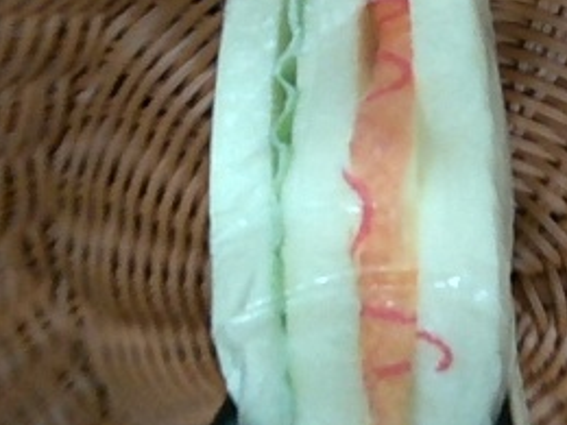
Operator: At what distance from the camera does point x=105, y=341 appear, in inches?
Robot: I'd estimate 10.1 in.
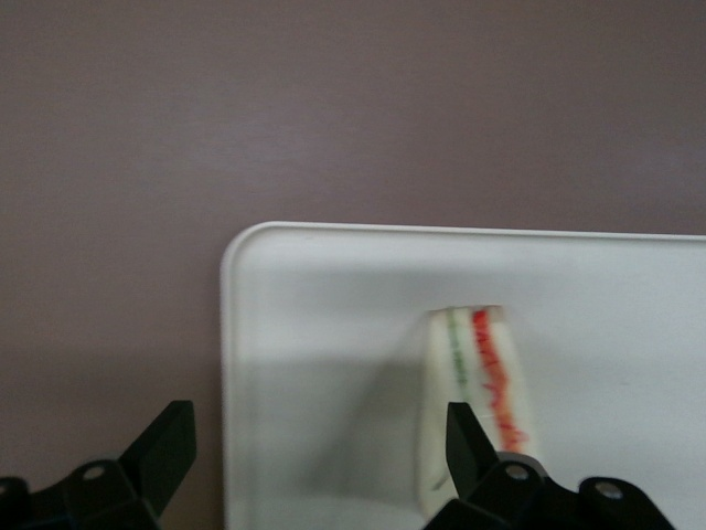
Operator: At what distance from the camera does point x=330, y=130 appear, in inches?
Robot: I'd estimate 10.8 in.
